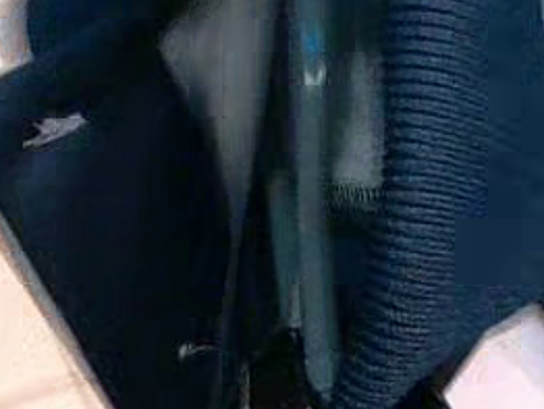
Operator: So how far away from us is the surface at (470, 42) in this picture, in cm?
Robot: 8.2
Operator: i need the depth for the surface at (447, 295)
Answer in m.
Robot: 0.079
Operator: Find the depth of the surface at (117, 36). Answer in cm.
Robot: 15.5
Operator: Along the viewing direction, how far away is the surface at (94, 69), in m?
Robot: 0.156
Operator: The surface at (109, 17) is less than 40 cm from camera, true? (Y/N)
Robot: Y
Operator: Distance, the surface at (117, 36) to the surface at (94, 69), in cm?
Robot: 0.8
